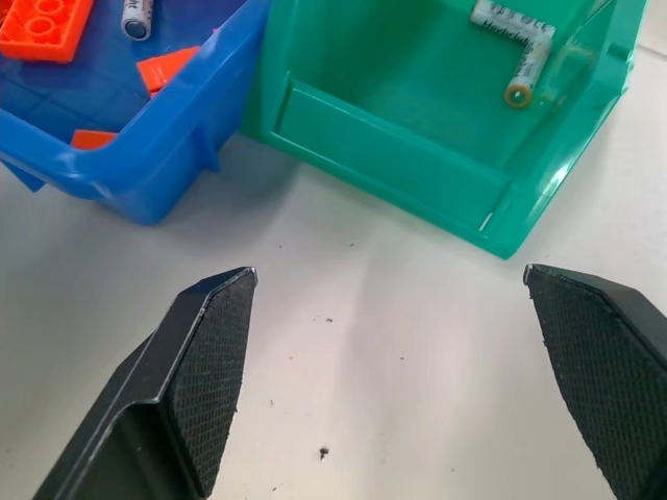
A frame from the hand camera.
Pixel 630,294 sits 73 millimeters from the camera.
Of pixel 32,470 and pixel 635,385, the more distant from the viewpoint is pixel 32,470.
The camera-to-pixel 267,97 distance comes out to 170 millimeters.
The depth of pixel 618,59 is 154 millimeters.
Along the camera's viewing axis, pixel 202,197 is 189 millimeters out.
